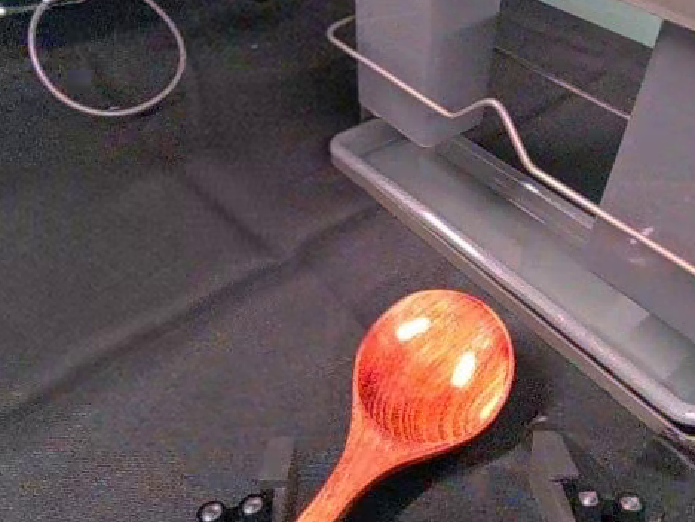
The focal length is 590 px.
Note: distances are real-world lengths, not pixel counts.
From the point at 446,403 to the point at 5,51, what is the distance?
0.44m

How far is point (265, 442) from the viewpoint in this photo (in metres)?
0.24

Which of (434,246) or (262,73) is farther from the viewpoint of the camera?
(262,73)

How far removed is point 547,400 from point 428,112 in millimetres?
143

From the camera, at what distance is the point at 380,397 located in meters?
0.24

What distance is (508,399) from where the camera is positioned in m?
0.25

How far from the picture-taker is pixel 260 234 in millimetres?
318

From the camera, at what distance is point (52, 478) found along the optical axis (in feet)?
0.77

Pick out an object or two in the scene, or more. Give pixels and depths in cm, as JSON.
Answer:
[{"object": "spoon", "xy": [432, 366], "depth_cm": 24.5}]

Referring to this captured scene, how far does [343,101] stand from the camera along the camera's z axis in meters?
0.40

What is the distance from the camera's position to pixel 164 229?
0.32m

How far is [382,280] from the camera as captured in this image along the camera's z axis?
0.960 feet

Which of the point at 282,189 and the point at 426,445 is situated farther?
the point at 282,189

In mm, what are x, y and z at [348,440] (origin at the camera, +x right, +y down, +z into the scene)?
(0, 67, 222)

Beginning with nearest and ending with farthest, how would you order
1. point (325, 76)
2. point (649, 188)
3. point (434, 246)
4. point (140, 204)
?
1. point (649, 188)
2. point (434, 246)
3. point (140, 204)
4. point (325, 76)

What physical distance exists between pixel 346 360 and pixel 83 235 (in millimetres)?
165

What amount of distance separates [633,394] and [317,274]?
15.4 centimetres

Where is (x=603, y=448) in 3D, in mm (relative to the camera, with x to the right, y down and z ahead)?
(102, 75, 231)
